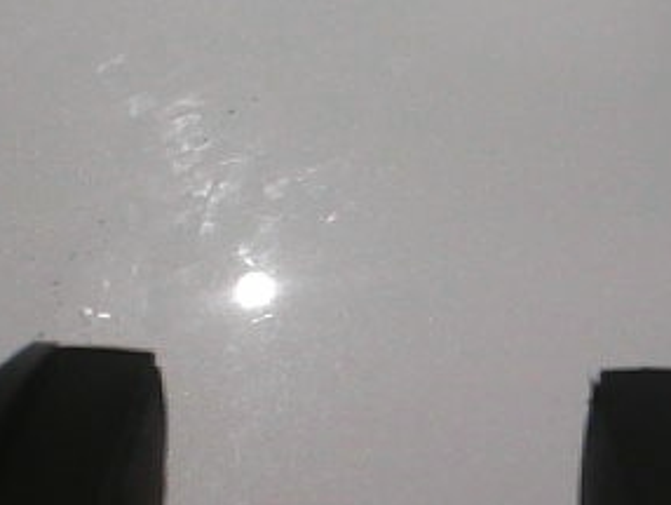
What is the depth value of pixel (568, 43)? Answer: About 486 mm.
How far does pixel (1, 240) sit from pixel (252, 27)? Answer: About 139 mm.
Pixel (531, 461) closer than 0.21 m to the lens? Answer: No.
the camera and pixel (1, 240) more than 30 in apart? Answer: No.
